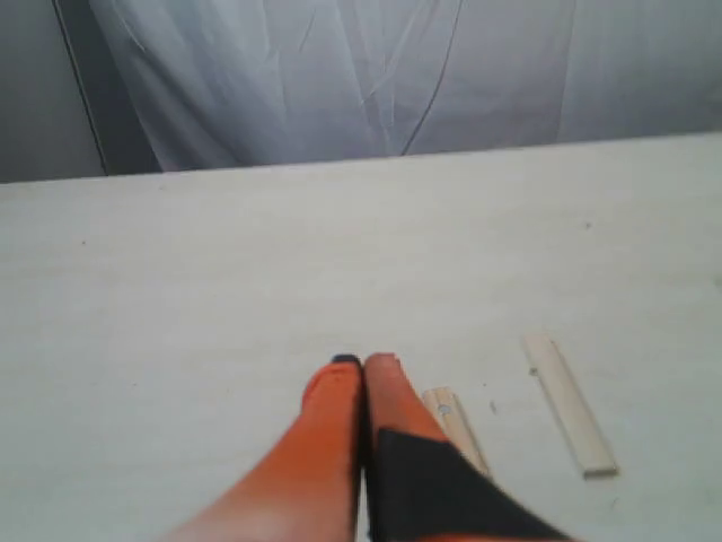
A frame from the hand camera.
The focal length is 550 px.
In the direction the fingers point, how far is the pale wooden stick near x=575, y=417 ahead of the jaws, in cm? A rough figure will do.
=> 18 cm from the fingertips.
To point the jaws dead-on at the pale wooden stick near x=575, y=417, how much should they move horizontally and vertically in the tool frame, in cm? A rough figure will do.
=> The gripper should go 13 cm to the right and 15 cm down.
